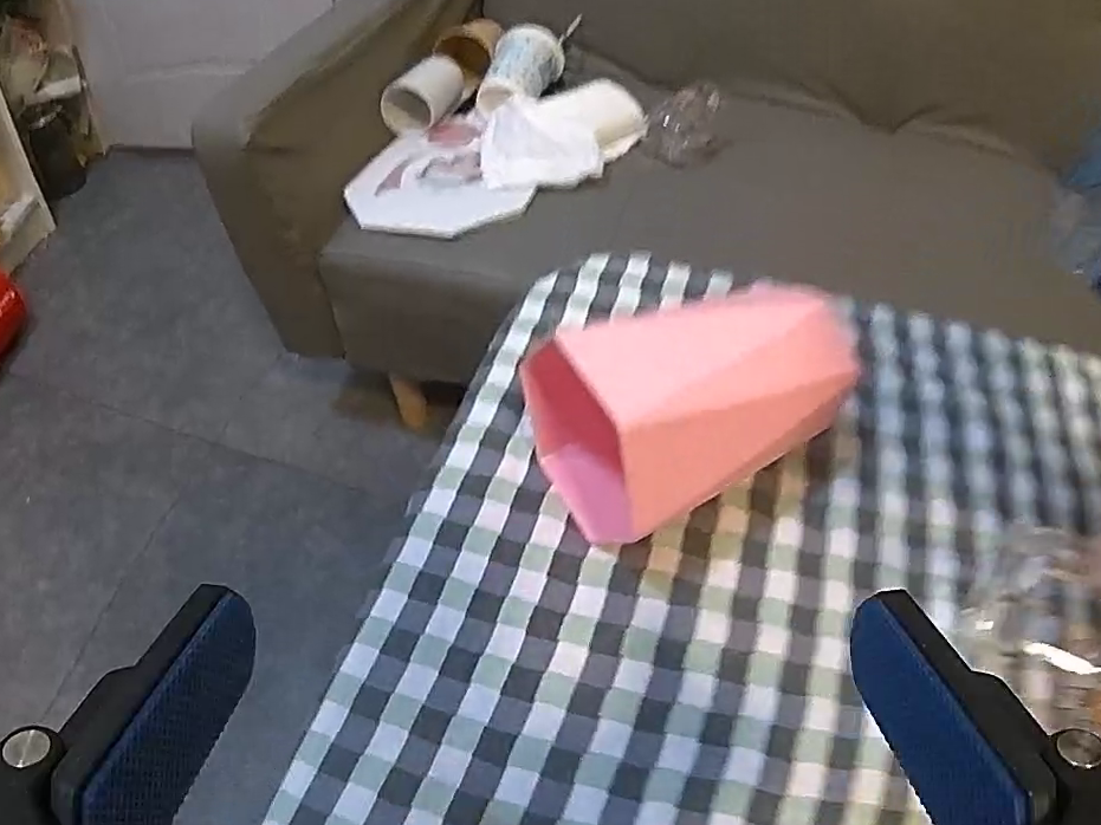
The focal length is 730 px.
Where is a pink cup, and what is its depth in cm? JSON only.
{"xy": [686, 424], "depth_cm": 19.1}
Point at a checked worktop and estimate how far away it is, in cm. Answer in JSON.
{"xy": [639, 820], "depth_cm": 16.6}
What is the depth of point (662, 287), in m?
0.311
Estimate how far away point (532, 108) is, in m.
0.773
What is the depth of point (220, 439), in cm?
93.3
